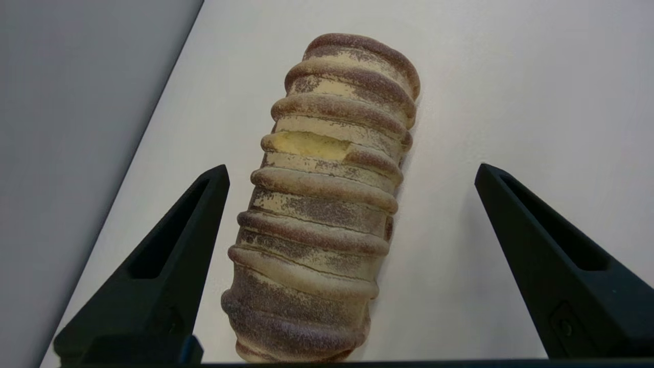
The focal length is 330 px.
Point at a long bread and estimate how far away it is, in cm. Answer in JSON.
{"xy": [327, 204], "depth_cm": 12.7}
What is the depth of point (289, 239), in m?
0.124
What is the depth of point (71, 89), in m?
0.173
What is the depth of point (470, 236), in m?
0.161
